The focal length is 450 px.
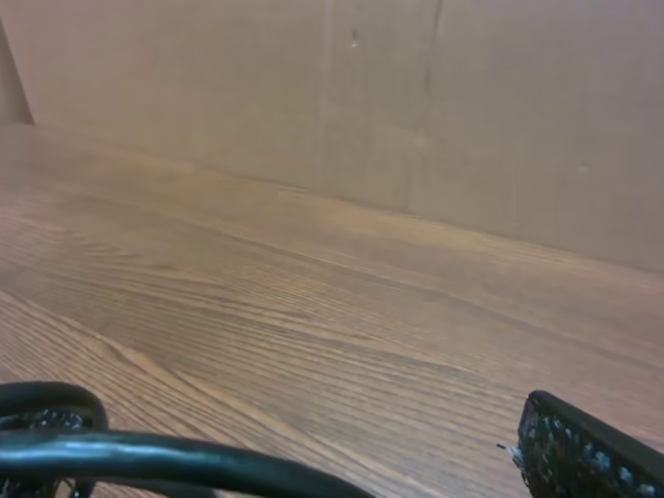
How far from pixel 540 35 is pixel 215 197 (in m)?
0.473

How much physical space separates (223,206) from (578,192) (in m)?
0.471

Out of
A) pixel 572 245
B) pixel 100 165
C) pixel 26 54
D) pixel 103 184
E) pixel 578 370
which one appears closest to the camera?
pixel 578 370

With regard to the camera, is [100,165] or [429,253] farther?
[100,165]

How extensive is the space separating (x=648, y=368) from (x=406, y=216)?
0.331m

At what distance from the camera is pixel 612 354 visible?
451 mm

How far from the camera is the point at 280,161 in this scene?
0.714 meters

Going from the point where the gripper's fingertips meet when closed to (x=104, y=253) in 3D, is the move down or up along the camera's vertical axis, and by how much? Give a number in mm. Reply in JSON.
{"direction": "up", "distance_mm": 28}

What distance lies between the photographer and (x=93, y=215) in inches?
24.74

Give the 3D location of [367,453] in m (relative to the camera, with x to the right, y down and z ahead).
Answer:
(0.027, 0.159, 0.351)

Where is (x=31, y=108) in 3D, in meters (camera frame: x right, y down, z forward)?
(-0.640, -0.299, 0.908)

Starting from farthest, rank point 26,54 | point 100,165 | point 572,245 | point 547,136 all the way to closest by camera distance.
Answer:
1. point 26,54
2. point 100,165
3. point 572,245
4. point 547,136

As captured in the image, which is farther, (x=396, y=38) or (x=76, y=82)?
(x=76, y=82)

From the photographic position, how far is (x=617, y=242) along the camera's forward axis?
0.571 meters

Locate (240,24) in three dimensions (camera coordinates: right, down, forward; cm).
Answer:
(-13.1, -31.9, 62.6)

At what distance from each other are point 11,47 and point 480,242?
94.9cm

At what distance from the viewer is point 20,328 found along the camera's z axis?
0.439 meters

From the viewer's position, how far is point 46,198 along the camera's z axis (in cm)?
66.7

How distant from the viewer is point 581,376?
1.397ft

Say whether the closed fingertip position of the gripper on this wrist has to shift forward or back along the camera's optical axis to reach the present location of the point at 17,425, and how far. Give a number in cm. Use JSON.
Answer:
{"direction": "back", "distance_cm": 2.1}

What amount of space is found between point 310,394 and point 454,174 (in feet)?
1.194

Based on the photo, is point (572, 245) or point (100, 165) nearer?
point (572, 245)

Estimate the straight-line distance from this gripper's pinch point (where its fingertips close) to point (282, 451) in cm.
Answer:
28.4

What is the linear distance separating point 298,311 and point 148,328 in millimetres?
155

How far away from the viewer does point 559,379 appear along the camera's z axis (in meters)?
0.421

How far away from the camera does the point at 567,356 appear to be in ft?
1.464

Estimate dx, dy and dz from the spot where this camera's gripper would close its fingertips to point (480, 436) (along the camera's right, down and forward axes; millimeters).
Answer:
(126, 117, 274)
